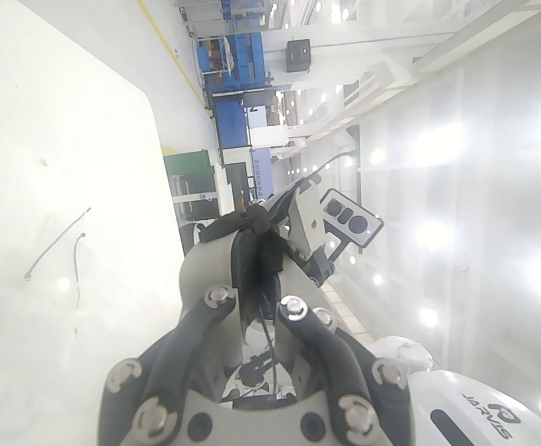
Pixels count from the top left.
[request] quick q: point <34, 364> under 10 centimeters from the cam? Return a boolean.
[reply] False
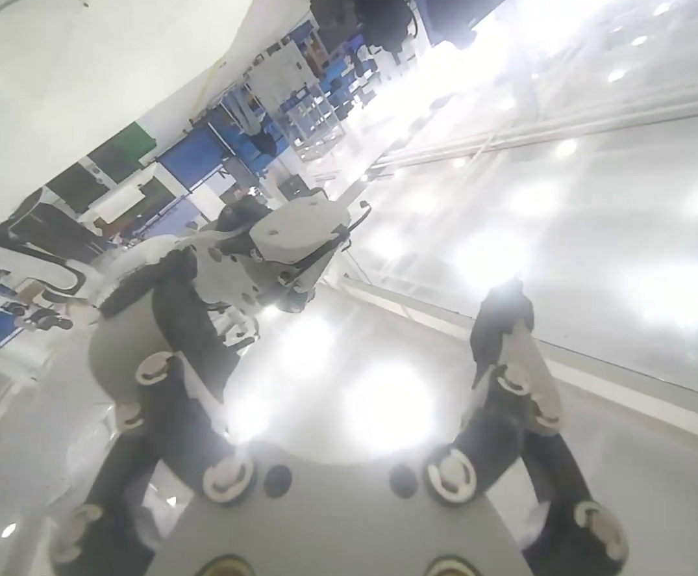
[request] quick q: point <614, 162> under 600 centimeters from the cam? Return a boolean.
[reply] True
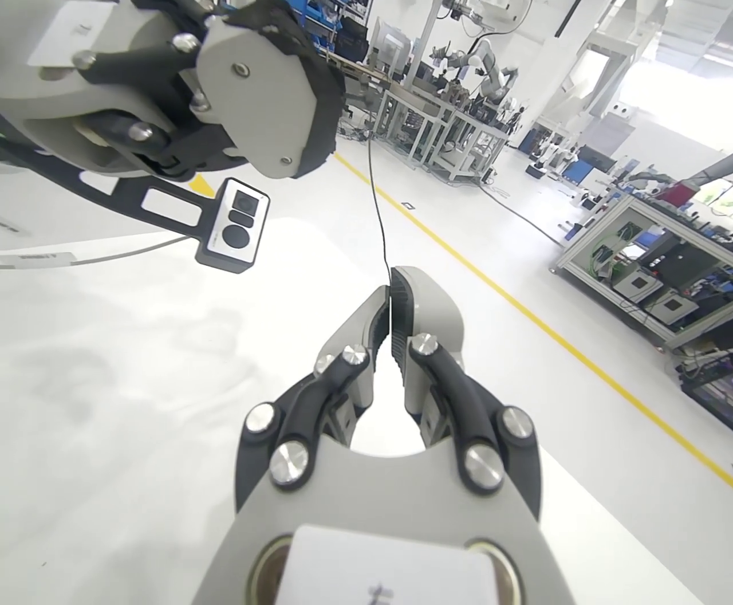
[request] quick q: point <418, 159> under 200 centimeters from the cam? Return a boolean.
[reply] False
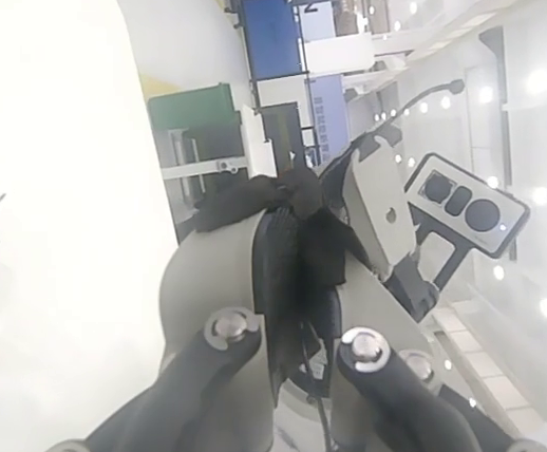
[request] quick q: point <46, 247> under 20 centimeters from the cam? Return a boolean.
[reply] False
